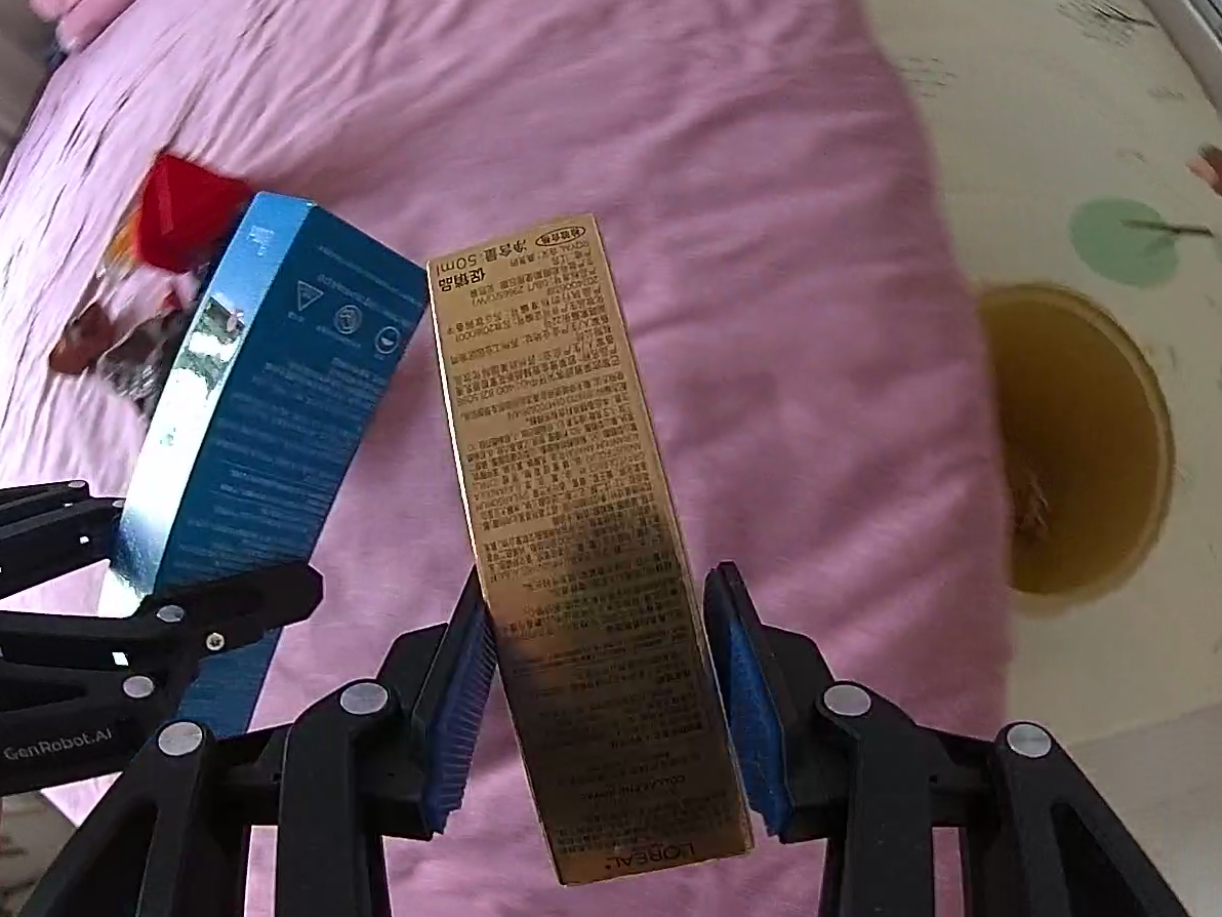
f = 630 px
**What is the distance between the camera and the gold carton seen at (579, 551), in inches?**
about 4.3 inches

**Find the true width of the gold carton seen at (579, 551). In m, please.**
about 0.036 meters

